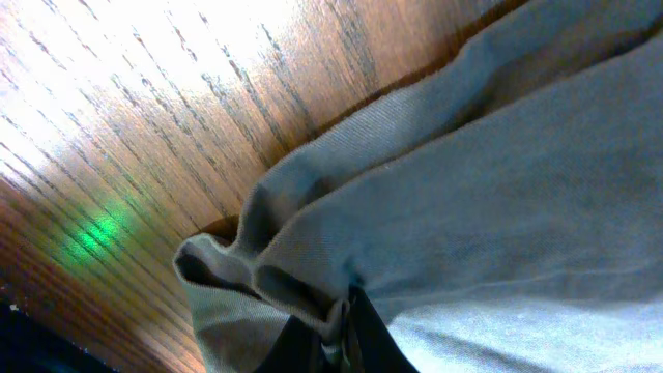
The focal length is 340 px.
range to the spot at pixel <42, 203>: 0.080 meters.
viewer distance to the spot at pixel <75, 253>: 0.090 meters.
the spot at pixel <230, 236> depth value: 0.085 meters.
sensor-to-spot at pixel <300, 144> distance: 0.069 meters.
the spot at pixel <467, 291> observed depth: 0.088 meters.
measured depth of the spot at pixel <422, 308>: 0.095 meters.
